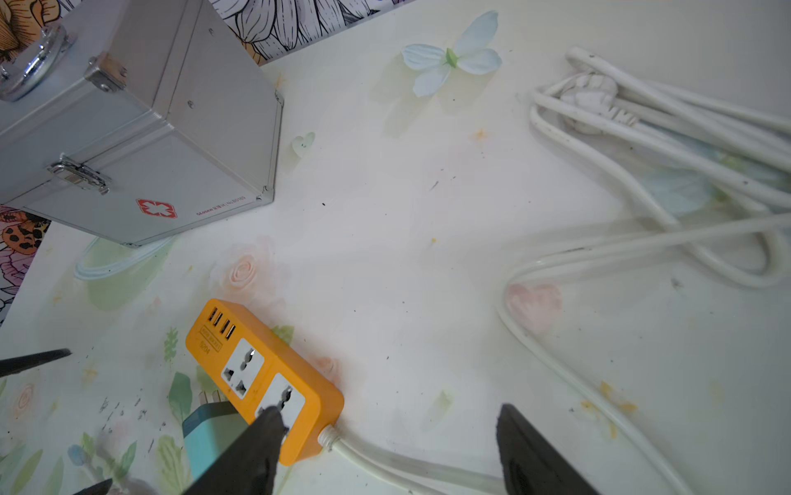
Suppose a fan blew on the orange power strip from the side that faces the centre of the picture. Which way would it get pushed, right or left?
left
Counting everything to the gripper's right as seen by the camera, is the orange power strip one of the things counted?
no
